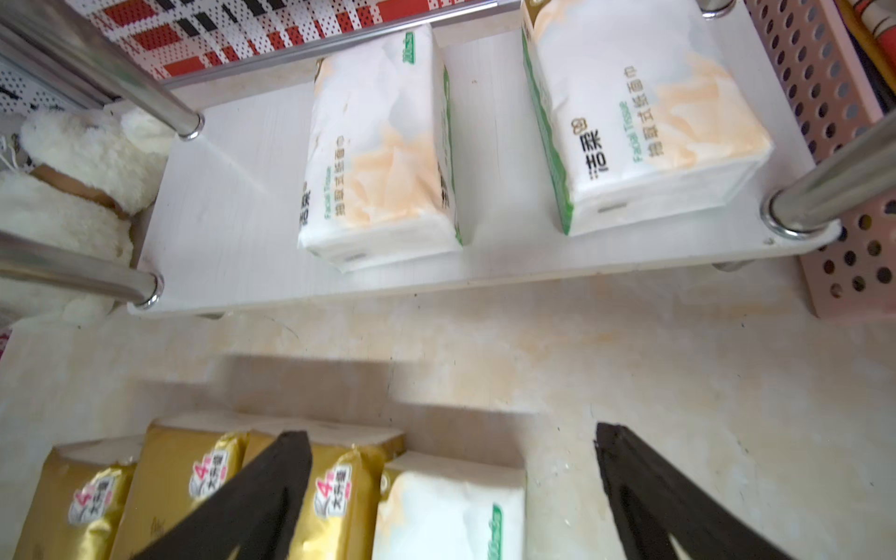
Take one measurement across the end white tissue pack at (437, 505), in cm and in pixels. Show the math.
Actual size ≈ 8.9 cm
Opposite edges: (378, 505), (524, 506)
Apparent size = √((524 - 378)² + (506 - 505)²) = 146 px
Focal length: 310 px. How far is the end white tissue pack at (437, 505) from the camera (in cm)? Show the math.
Depth = focal length × actual size / apparent size = 310 × 8.9 / 146 = 18.9 cm
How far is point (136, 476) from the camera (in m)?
0.208
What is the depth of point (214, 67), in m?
0.494
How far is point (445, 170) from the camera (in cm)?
19.4
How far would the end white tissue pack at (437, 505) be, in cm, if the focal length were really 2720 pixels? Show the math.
Depth = focal length × actual size / apparent size = 2720 × 8.9 / 146 = 165.8 cm
